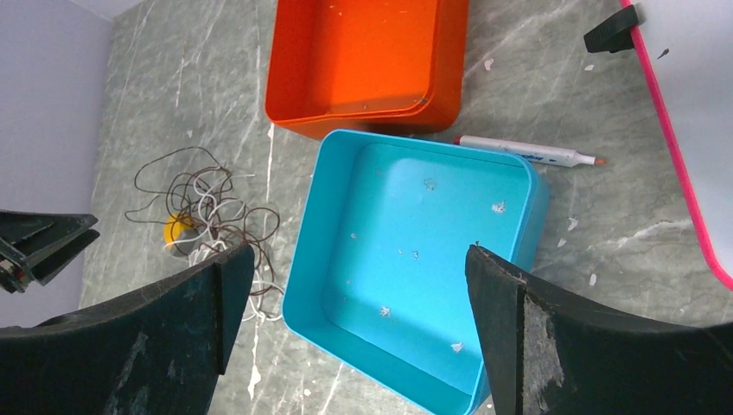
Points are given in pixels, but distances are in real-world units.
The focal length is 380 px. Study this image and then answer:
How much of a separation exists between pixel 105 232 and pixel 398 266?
607mm

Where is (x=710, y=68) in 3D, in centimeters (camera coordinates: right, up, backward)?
(17.5, 7.1, -19.2)

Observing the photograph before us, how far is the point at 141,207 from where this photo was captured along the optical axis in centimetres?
61.0

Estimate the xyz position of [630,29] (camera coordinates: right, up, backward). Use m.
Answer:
(0.160, 0.109, -0.230)

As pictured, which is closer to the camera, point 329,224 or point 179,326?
point 179,326

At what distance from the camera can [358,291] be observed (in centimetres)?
36.2

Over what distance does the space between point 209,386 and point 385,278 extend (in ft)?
0.81

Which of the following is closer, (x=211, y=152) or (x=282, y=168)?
(x=282, y=168)

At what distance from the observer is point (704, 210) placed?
20.4cm

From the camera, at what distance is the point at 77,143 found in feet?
2.36

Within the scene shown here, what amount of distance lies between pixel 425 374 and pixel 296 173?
0.25 metres

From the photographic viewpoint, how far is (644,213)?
0.25 meters

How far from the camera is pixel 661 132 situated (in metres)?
0.25

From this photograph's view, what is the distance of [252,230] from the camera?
45.5 cm

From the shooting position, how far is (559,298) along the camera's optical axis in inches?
3.41

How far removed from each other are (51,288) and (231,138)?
19.94 inches

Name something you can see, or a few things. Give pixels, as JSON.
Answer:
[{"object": "marker", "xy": [526, 153]}]

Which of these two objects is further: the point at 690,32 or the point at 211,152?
the point at 211,152
